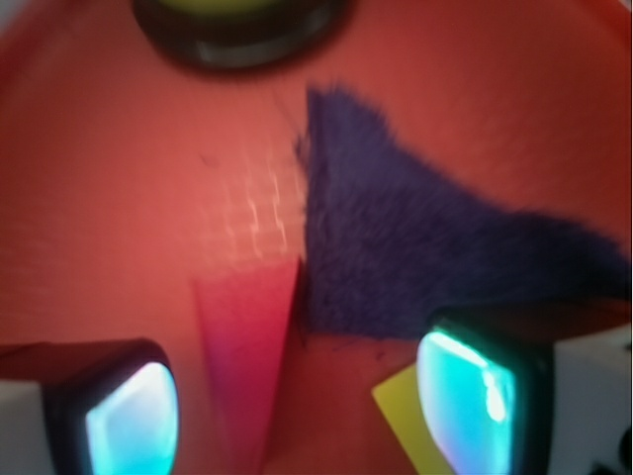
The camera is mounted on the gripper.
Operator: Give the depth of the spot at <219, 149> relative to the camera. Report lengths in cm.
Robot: 11.4 cm
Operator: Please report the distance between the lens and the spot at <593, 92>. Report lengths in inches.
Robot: 4.4 in
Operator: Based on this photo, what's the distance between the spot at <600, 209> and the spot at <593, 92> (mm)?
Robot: 47 mm
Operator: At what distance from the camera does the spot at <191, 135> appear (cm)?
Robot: 11.6 cm
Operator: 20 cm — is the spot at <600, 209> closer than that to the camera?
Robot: Yes
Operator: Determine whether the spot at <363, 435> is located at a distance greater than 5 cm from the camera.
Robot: Yes
